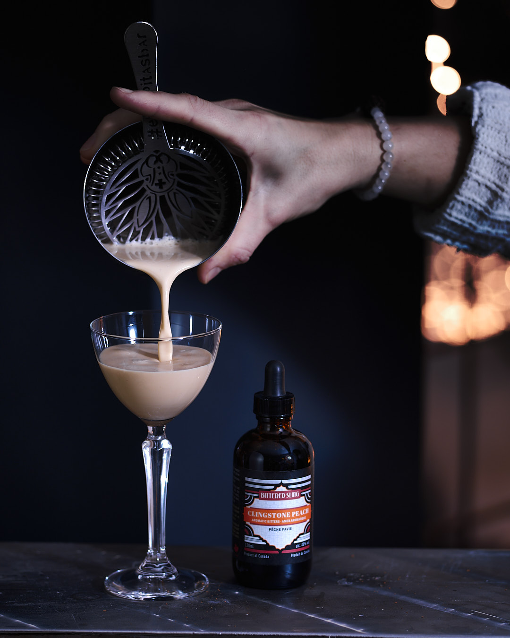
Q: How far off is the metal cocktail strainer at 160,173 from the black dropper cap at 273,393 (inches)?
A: About 6.0in.
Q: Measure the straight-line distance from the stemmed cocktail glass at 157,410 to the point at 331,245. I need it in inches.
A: About 12.7in.
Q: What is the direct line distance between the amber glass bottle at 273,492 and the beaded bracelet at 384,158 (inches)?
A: About 10.2in.
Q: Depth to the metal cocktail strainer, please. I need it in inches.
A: About 24.7in.
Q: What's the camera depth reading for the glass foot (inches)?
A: About 24.4in.
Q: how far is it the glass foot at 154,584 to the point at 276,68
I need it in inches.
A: About 17.7in.
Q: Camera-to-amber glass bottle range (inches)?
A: About 23.9in.
